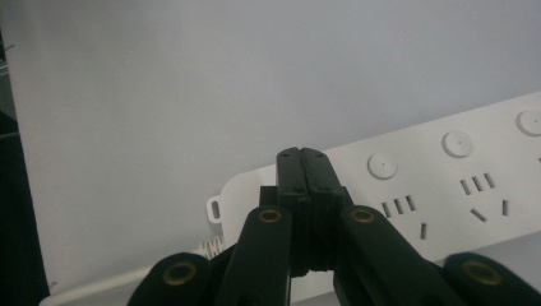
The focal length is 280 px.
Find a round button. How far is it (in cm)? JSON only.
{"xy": [382, 165], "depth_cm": 14.2}
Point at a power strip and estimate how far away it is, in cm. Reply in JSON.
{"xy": [445, 174], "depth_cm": 13.9}
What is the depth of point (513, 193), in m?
0.134
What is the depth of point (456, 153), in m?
0.140
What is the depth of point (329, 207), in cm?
7.4
